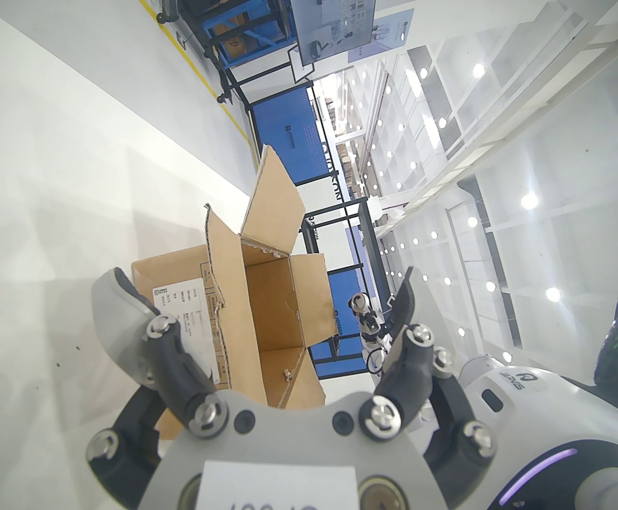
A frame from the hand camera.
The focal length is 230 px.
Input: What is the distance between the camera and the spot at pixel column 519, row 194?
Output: I'd say 3.72 meters.
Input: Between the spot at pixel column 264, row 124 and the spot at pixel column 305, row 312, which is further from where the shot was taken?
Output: The spot at pixel column 264, row 124, I'd say.
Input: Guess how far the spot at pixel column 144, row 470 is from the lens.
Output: It's about 0.06 meters away.
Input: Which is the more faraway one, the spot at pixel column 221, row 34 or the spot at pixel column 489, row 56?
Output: The more distant is the spot at pixel column 489, row 56.
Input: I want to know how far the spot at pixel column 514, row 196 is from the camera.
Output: 3.80 meters from the camera.
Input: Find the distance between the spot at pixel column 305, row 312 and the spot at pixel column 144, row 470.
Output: Roughly 0.53 meters in a straight line.
